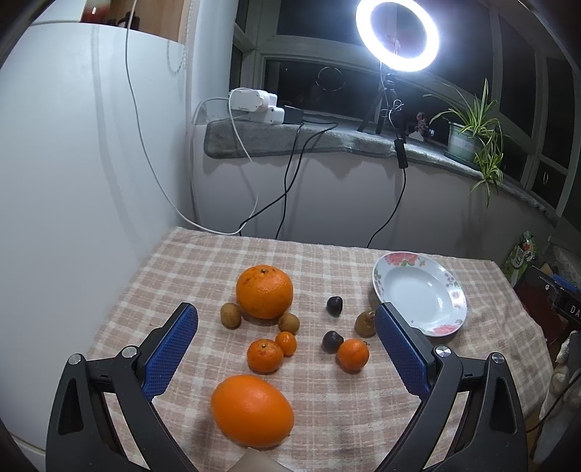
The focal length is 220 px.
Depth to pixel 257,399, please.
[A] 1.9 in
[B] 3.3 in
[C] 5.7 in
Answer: C
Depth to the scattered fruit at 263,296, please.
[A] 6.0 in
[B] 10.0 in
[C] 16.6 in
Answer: B
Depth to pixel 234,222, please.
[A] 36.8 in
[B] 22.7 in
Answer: B
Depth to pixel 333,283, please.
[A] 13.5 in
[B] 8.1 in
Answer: A
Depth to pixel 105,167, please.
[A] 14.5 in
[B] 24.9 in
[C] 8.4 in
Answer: C
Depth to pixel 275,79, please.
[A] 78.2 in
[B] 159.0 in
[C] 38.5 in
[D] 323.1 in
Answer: C
